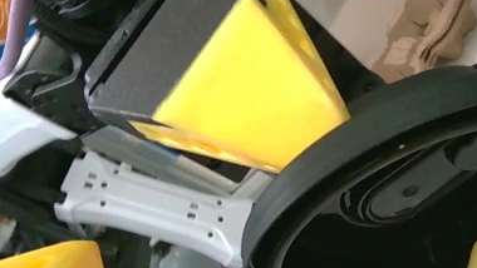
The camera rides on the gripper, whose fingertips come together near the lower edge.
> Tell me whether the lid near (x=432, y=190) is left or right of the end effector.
Right.
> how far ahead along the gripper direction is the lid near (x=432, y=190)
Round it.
0.03 metres.
